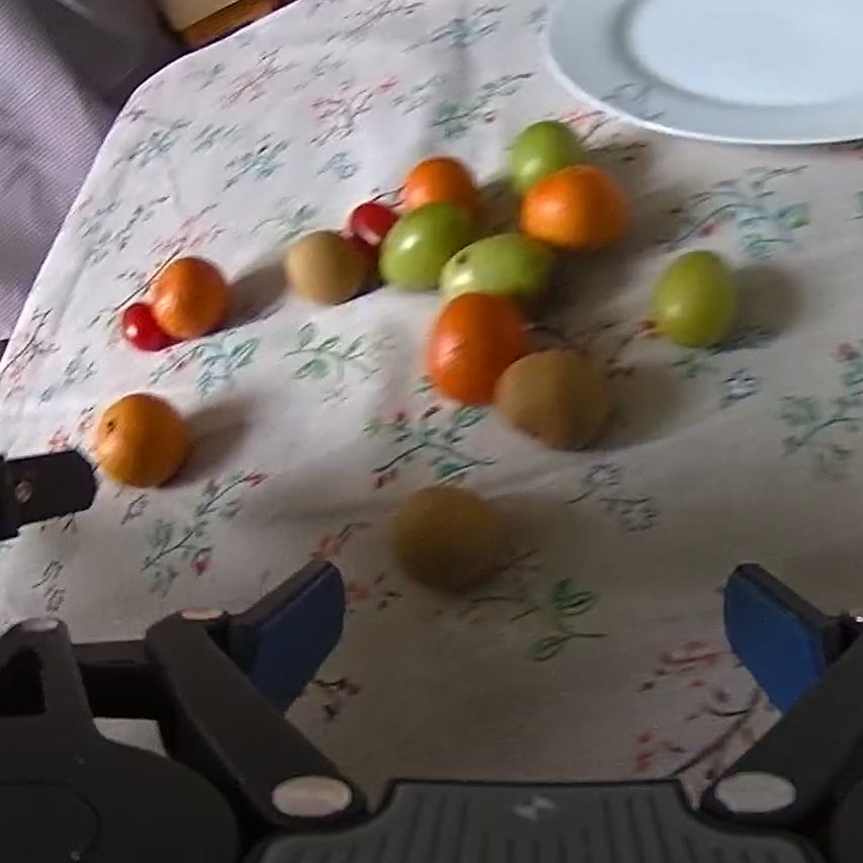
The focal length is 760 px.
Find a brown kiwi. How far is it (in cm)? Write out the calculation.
Position in the image: (450, 537)
Opposite edges: (399, 506), (497, 572)
Size in pixels = √((497 − 399)² + (572 − 506)²) = 118 px
True size ≈ 3.0 cm
Depth = focal length × true size ÷ size in pixels = 760 × 3.0 ÷ 118 = 19.3 cm
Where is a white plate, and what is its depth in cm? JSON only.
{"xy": [776, 31], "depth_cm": 29.4}
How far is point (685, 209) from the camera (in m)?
0.248
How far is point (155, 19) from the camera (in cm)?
55.4
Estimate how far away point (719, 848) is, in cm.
4.9
